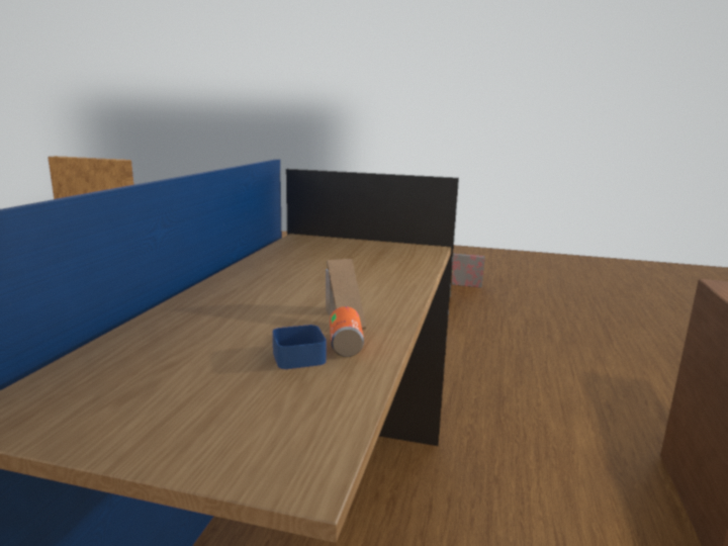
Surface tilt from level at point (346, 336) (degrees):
90
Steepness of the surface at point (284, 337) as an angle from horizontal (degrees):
90
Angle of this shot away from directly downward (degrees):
73
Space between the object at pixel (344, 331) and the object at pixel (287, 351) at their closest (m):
0.013
